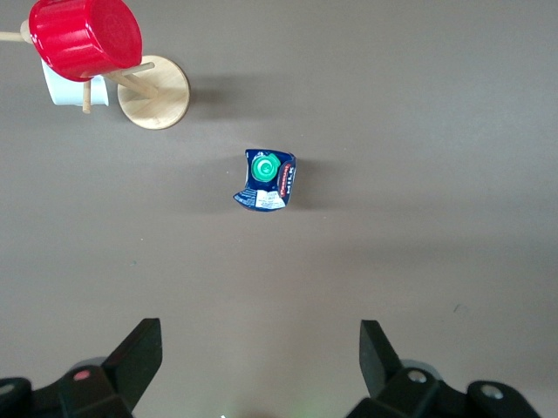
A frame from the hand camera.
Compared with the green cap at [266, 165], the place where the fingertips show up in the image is lower.
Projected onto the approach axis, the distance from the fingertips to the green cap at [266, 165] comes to 265 millimeters.
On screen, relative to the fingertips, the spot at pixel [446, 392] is lower.
